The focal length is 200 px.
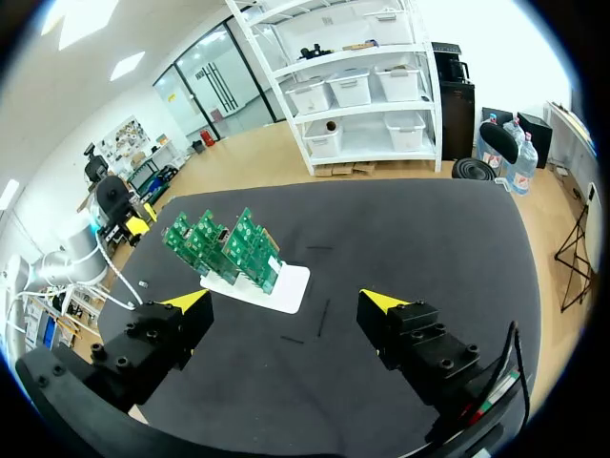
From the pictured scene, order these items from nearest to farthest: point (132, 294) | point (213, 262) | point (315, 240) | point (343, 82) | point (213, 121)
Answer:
point (213, 262), point (315, 240), point (132, 294), point (343, 82), point (213, 121)

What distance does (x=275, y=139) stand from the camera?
2.781 m

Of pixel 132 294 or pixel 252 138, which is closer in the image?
pixel 132 294

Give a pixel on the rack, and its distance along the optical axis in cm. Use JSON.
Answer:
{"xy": [288, 289], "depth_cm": 30.9}

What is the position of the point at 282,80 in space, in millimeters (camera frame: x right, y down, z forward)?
(-122, -1904, 2222)

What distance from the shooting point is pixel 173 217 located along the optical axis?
66.9 cm

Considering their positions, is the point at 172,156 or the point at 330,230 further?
the point at 172,156

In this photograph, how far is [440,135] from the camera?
105.7 centimetres

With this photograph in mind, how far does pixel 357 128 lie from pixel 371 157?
0.516 metres

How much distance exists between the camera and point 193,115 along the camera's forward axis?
12.635 ft

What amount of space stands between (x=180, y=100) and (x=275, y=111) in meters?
2.475

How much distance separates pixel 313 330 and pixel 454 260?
23.4 cm

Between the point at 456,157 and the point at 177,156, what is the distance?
503.3 centimetres

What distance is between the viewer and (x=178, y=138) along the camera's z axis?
4.197 meters

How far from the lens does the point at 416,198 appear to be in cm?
32.7

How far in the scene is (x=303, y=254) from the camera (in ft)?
1.142

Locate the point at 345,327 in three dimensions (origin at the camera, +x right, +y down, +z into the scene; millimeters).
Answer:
(72, 141, 236)

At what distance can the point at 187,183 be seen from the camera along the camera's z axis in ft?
10.013
